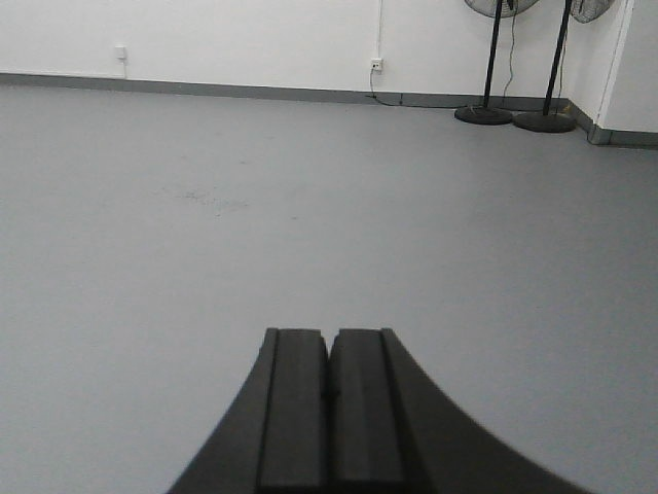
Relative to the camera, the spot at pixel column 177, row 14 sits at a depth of 387cm.
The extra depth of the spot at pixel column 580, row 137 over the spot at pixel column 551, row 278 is 139cm.
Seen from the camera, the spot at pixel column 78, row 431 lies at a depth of 116cm.
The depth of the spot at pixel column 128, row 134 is 317cm.
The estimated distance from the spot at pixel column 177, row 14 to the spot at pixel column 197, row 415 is 347cm.
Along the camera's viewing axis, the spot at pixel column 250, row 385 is 12cm out.
